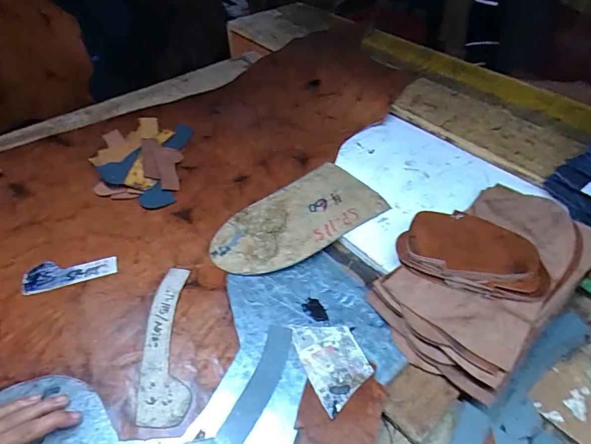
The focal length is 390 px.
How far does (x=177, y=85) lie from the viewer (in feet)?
3.173

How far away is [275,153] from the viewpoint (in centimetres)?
73.5

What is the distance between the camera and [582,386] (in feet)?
1.533

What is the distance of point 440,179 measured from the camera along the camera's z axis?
671 millimetres

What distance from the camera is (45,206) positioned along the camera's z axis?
0.652 metres

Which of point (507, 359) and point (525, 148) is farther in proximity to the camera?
point (525, 148)

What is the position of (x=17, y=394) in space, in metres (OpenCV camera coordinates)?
(-0.313, 0.194, 0.435)

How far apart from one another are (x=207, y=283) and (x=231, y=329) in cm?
8.0

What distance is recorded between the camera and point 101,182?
2.207 ft

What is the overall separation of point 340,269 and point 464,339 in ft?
0.637

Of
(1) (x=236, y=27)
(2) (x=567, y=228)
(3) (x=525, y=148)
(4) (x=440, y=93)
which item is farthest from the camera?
(1) (x=236, y=27)

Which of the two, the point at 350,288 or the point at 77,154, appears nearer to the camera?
the point at 350,288

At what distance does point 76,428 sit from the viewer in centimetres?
41.1

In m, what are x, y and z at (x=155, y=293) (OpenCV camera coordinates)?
(-0.192, 0.098, 0.529)

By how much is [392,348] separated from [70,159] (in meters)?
0.663

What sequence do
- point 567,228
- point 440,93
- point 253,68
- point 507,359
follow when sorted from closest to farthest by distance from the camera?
point 507,359 → point 567,228 → point 440,93 → point 253,68

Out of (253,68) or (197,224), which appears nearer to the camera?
(197,224)

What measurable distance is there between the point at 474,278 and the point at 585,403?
0.192 meters

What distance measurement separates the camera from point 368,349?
482mm

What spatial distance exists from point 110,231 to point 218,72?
0.561 meters

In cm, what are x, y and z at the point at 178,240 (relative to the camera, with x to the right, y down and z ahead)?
(-18.1, 2.9, 59.9)

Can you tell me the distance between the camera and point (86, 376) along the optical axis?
44.9 cm

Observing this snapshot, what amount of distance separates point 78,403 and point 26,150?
55.0cm
